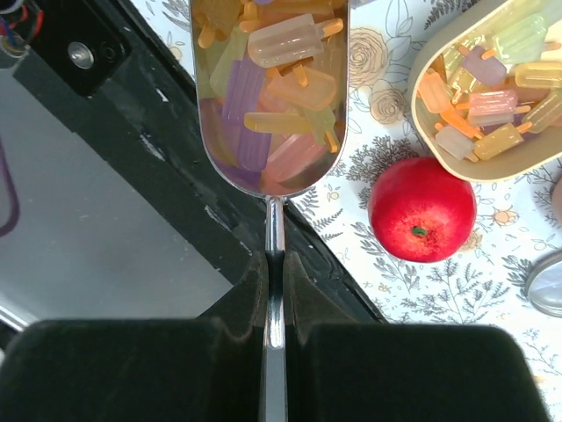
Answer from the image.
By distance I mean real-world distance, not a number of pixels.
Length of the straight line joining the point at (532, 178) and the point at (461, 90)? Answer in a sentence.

The point at (532, 178) and the point at (461, 90) sit about 0.103 m from each other.

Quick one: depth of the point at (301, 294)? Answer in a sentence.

The camera sees the point at (301, 294) at a depth of 0.094 m.

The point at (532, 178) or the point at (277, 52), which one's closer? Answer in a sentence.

Between the point at (277, 52) and the point at (532, 178), the one that comes first in depth is the point at (277, 52).

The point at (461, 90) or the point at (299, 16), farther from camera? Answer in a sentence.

Measured from the camera, the farther of the point at (461, 90) and the point at (299, 16) is the point at (461, 90).

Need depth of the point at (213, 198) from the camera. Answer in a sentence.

The depth at the point at (213, 198) is 0.341 m.

